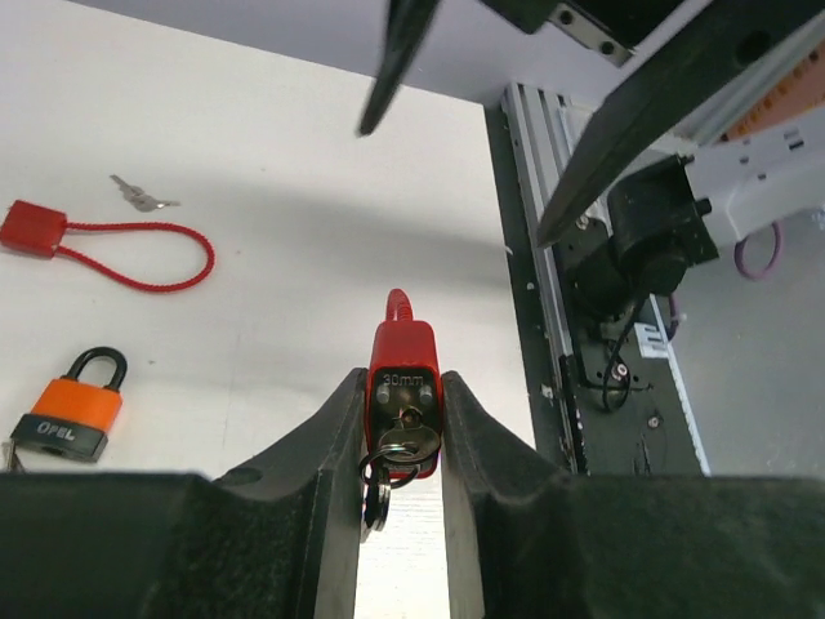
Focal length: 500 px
Q: What depth would a depth sensor at the camera report for the orange padlock located at 70,422? Answer in a sentence.
A: I'd estimate 29.1 centimeters.
Q: Actual length of the orange padlock located at 70,422, please. Tell me briefly.
A: Estimated 7.0 centimeters.
